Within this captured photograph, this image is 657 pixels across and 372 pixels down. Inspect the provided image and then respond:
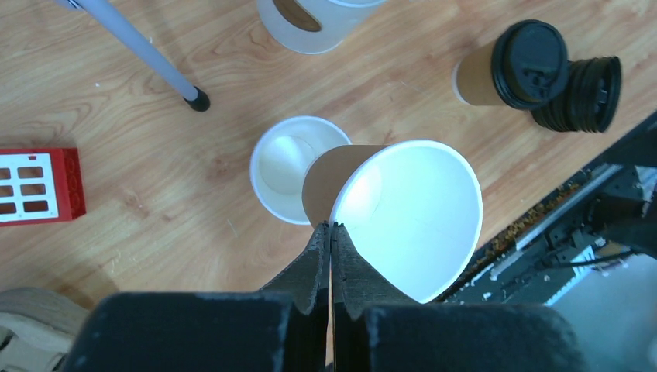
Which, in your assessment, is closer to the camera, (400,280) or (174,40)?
(400,280)

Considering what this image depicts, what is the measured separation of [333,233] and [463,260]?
0.295 feet

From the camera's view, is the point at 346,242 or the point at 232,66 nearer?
the point at 346,242

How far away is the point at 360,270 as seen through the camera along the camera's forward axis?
0.090 meters

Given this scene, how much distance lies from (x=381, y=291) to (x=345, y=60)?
34.5cm

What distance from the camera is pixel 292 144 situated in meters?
0.282

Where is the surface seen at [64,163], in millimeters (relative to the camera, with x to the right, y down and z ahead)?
(-230, -22, 282)

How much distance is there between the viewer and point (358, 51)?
38.1cm

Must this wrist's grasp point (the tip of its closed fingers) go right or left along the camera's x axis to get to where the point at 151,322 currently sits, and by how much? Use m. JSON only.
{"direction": "left", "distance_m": 0.016}

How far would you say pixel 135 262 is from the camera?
337 mm

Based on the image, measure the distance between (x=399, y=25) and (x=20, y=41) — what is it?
370mm

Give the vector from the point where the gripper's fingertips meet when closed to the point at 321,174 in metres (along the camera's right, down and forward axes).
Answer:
(-0.006, -0.026, 0.039)

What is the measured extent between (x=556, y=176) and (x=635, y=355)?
395 mm

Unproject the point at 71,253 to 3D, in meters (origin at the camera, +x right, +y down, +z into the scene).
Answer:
(-0.253, 0.062, 0.319)

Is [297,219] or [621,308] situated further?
[621,308]

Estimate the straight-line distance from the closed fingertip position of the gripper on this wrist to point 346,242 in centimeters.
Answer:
3.4

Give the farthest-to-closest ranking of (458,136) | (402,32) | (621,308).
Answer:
(621,308) → (458,136) → (402,32)

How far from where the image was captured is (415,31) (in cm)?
39.9

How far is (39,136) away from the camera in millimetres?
301

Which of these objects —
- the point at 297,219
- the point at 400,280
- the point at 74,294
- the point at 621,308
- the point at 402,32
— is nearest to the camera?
the point at 400,280

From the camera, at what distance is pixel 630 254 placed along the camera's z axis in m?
0.547

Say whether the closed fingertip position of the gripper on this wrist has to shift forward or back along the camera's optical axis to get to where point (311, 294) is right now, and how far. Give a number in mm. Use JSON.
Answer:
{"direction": "back", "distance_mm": 77}

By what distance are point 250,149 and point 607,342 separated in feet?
2.210

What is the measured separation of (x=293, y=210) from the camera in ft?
0.921

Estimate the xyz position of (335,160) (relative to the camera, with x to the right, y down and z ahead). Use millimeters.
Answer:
(0, -16, 186)

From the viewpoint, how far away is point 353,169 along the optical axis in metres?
0.149

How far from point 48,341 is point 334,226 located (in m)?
0.263
